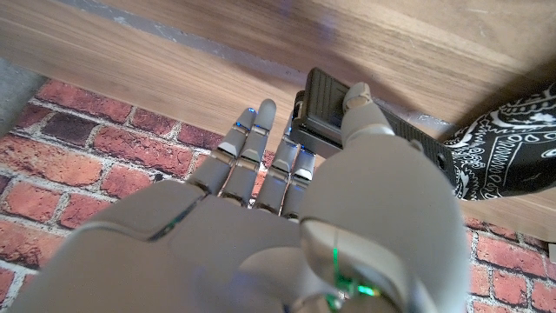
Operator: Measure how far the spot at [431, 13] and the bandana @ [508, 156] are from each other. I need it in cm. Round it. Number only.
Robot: 17
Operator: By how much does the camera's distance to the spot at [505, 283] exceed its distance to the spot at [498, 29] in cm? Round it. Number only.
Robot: 33
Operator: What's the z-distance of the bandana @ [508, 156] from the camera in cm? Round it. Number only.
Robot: 19
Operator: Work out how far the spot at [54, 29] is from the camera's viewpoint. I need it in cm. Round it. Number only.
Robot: 25
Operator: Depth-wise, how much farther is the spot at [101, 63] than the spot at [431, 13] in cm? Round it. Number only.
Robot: 17
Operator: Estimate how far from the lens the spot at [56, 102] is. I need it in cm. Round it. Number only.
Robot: 41
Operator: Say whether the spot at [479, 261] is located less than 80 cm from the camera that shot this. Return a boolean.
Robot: true
